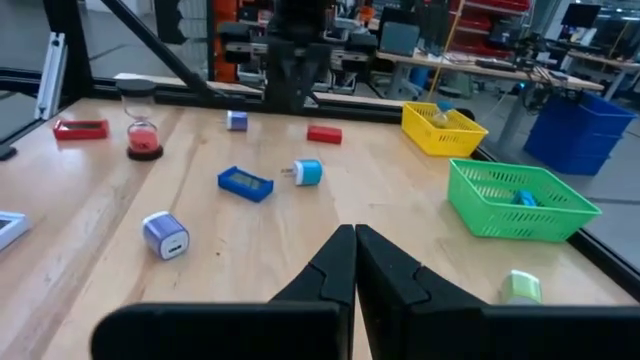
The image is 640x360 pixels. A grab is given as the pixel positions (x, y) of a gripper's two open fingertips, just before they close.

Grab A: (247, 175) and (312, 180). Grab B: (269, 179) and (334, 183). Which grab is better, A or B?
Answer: B

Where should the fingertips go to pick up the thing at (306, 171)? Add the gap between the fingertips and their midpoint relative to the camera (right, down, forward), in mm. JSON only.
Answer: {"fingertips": [[269, 175], [332, 179]], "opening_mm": 86, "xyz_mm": [-27, -6, 445]}

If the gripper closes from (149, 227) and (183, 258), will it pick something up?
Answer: Yes

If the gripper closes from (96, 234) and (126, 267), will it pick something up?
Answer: No

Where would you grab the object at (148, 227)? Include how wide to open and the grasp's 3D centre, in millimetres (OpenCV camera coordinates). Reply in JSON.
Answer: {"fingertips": [[127, 262], [196, 225]], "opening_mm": 71, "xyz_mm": [-148, 57, 306]}

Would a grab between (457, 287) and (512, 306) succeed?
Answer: No

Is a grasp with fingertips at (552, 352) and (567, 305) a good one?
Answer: No

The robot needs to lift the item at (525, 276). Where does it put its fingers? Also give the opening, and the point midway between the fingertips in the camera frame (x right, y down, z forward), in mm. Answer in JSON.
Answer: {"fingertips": [[488, 291], [544, 311]], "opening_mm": 50, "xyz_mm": [185, 113, 306]}

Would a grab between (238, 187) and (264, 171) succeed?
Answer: No

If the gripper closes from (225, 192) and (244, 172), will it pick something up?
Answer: Yes

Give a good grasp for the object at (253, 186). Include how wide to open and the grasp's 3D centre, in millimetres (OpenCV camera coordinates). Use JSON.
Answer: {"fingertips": [[248, 202], [275, 186]], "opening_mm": 50, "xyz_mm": [-73, 15, 404]}

